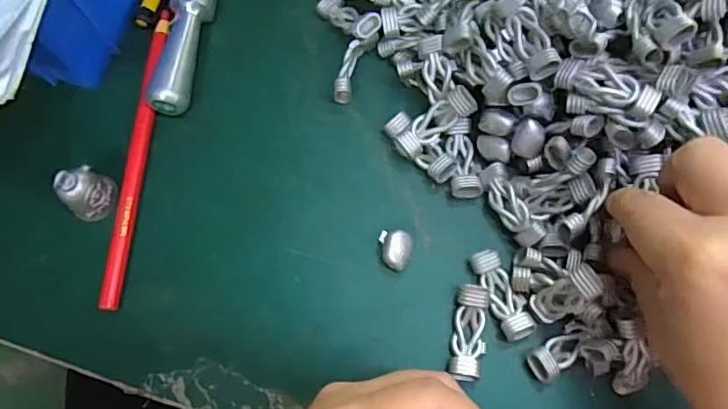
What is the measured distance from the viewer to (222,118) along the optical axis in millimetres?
306

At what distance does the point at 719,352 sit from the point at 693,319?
13mm

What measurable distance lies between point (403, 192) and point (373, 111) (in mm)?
49

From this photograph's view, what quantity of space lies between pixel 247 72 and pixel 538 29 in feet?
0.52

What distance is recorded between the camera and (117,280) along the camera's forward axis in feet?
0.92

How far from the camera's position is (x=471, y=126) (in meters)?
0.29

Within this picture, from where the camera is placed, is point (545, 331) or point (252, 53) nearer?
point (545, 331)

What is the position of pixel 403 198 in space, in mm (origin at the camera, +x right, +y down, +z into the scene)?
(21, -3, 293)

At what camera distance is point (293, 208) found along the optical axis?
0.963ft

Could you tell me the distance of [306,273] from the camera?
0.934 ft

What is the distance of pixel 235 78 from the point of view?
1.027ft

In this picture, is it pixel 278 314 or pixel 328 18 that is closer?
pixel 278 314

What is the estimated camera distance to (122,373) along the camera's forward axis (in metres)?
0.28

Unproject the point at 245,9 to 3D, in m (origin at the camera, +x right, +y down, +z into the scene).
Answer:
(-0.070, -0.116, 0.324)

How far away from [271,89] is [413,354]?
165 mm

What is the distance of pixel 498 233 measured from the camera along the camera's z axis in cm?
28.7

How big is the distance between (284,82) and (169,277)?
0.12 meters

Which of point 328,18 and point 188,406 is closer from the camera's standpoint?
point 188,406

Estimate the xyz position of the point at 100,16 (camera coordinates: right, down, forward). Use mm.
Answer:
(-137, -98, 285)

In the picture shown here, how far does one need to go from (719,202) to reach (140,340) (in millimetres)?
266

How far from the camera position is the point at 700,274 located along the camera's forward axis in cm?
18.8
